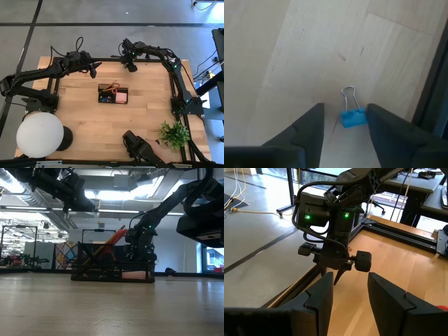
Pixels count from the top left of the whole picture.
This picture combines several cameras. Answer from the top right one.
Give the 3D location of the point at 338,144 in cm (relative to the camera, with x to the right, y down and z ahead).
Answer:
(0.1, 3.8, 10.9)

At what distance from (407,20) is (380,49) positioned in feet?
0.080

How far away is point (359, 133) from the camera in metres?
0.109

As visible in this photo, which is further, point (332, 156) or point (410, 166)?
point (332, 156)

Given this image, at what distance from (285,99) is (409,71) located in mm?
80

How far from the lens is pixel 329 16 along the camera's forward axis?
10.4cm

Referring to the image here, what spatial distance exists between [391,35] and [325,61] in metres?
0.044

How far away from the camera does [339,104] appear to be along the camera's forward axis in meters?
0.107

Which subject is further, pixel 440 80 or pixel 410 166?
pixel 440 80

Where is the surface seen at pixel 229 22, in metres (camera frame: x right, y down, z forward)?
(-0.064, -0.037, 0.098)

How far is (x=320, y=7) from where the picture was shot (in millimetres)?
103

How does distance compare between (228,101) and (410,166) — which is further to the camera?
(228,101)

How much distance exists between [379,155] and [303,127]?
0.043m

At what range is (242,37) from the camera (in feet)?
0.327

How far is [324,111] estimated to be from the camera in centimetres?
10.4

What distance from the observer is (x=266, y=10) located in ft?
0.328

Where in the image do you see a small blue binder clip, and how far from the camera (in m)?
(352, 116), 0.106 m

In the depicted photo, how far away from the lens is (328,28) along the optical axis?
0.104 metres
